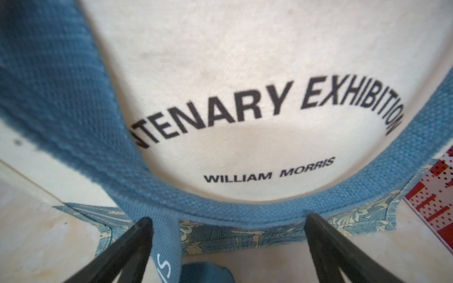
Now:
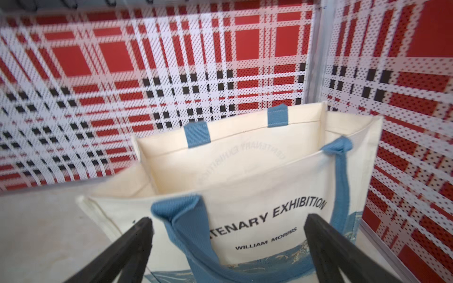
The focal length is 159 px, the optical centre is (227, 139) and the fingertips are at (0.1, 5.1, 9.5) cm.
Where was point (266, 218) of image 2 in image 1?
[285, 102]
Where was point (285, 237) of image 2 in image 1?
[308, 174]
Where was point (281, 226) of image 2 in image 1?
[308, 146]
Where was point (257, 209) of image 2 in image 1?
[267, 57]
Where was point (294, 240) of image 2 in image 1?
[322, 181]
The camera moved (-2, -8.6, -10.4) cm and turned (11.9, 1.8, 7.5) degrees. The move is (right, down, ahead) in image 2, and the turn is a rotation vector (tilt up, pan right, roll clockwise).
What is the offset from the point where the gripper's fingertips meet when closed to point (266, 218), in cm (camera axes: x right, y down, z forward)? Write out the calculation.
Match in image 1: (285, 102)
Lens distortion: small
Corrected for the turn = (285, 102) rotated by (-11.9, -1.8, -7.5) degrees = (275, 129)
Shift in y = 129 - 218 = -89 px
Pixels from centre = 129 - 139 = -10 px
Depth = (focal length * move down - pixels from centre * move ahead) / shift = (159 * (-8.6) - (-10) * (-10.4)) / (-89) = (-1367.4 - 104) / (-89) = -1471.4 / (-89) = 16.5 cm
Right of the camera ~ 4.1 cm
Down from the camera ~ 7.6 cm
From the fingertips = (right, down, depth) - fingertips = (4.1, 7.6, 16.5) - (0.1, 5.1, 9.5) = (4.0, 2.5, 7.0) cm
Between the fingers? no
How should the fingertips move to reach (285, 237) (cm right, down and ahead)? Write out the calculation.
Match in image 1: (308, 174)
Lens distortion: small, but non-square pixels can throw off triangulation
Estimated depth ~ 20.1 cm
Right of the camera ~ 7.4 cm
Down from the camera ~ 11.6 cm
From the fingertips = (right, down, depth) - fingertips = (7.4, 11.6, 20.1) - (0.1, 5.1, 9.5) = (7.3, 6.5, 10.6) cm
Between the fingers? no
